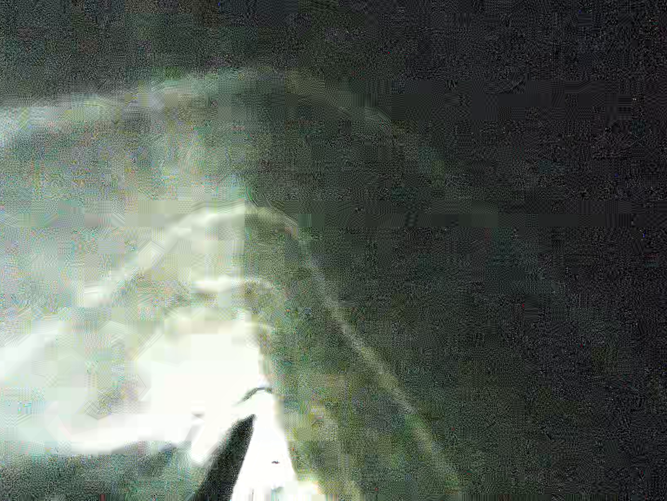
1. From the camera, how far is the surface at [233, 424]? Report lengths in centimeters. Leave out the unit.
4.9
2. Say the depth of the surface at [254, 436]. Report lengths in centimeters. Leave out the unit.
5.3
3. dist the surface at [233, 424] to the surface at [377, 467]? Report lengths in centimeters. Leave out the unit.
2.9
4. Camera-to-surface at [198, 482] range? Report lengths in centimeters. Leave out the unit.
5.5
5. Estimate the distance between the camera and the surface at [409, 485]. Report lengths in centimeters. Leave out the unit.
4.9
